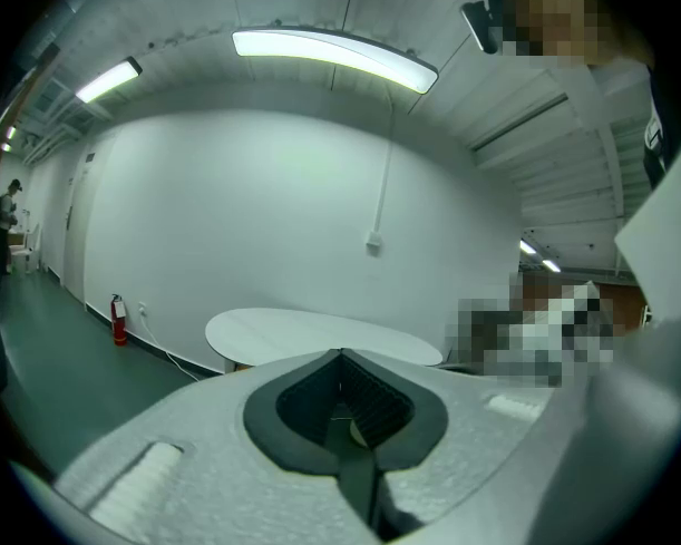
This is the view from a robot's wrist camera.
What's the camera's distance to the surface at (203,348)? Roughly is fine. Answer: That's 100 cm.
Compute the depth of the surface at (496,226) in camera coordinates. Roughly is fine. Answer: Around 131 cm.
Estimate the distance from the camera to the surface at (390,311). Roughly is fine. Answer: The surface at (390,311) sits about 118 cm away.
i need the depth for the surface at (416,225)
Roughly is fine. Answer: About 116 cm from the camera.
